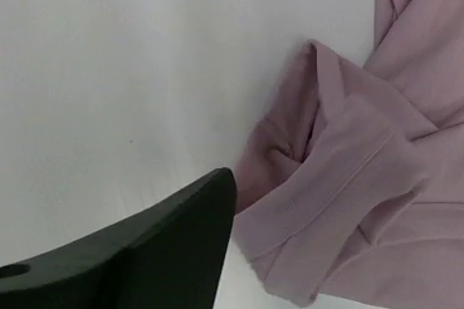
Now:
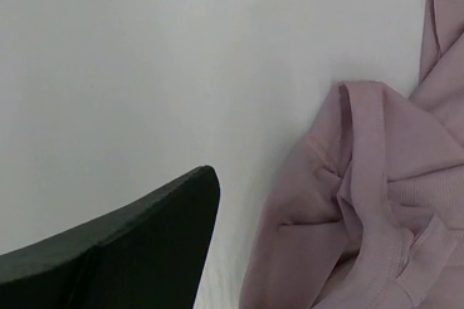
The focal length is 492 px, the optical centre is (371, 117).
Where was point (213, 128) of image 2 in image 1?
[149, 117]
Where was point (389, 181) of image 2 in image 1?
[347, 161]
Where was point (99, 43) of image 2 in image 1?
[4, 29]
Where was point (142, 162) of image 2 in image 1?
[73, 162]
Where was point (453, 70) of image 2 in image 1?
[410, 32]
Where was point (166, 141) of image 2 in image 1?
[98, 136]
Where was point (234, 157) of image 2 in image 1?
[176, 147]
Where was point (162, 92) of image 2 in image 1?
[86, 81]
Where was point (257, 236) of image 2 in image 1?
hidden
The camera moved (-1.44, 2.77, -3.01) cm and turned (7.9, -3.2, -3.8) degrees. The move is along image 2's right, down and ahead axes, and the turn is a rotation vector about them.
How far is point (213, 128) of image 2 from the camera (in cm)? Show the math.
In image 1: (149, 117)
Lens distortion: small
With the camera's turn undone = (149, 117) rotated by (-7.9, 3.2, 3.8) degrees = (178, 171)
Shift in y = 171 − 128 = 43 px
Pixels from centre = 171 − 117 = 54 px
Depth = (focal length × move down − pixels from centre × move ahead) ÷ shift = (492 × 2.77 − 54 × (-3.01)) ÷ 43 = (1362.84 − (-162.54)) ÷ 43 = 1525.38 ÷ 43 = 35.5 cm
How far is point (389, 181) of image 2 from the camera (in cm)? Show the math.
In image 1: (347, 161)
Lens distortion: small
With the camera's turn undone = (347, 161) rotated by (-7.9, 3.2, 3.8) degrees = (369, 230)
Shift in y = 230 − 181 = 49 px
Pixels from centre = 230 − 117 = 113 px
Depth = (focal length × move down − pixels from centre × move ahead) ÷ shift = (492 × 2.77 − 113 × (-3.01)) ÷ 49 = (1362.84 − (-340.13)) ÷ 49 = 1702.97 ÷ 49 = 34.8 cm
